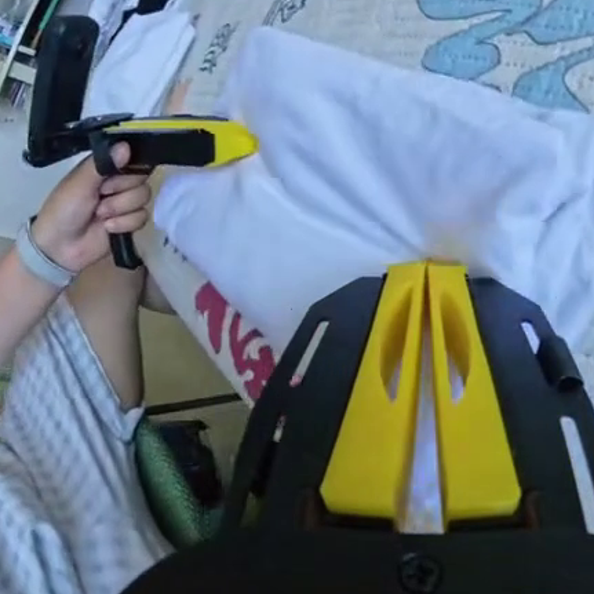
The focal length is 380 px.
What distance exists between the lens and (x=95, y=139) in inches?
9.36

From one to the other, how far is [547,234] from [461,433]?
80 millimetres

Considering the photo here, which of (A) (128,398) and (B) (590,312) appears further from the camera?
(A) (128,398)

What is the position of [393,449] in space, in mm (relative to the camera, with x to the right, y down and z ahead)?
(16, 28, 67)

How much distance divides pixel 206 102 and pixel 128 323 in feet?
0.858

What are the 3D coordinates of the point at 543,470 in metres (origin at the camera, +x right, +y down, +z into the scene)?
(0.041, 0.032, 0.054)

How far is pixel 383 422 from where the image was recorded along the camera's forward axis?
2.84 inches

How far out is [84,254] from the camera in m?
0.299

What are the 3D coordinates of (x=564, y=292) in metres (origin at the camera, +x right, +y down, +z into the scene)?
(0.086, -0.001, 0.104)

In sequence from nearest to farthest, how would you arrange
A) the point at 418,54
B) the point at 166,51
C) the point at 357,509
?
the point at 357,509, the point at 418,54, the point at 166,51

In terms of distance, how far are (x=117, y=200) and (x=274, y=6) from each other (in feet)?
0.655

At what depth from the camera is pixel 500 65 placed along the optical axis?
12.7cm

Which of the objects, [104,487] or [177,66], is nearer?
[104,487]

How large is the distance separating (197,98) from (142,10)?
0.278m

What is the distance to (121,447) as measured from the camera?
37.6 centimetres

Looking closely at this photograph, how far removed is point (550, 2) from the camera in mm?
110

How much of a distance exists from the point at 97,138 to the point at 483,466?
0.279 m

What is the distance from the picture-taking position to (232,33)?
326 millimetres

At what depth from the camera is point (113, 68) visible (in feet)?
1.358

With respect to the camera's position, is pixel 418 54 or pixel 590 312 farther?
pixel 418 54

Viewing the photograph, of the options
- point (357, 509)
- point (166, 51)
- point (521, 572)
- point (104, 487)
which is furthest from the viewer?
point (166, 51)

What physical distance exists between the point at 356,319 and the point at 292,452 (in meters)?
0.039

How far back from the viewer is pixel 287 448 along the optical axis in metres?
0.072
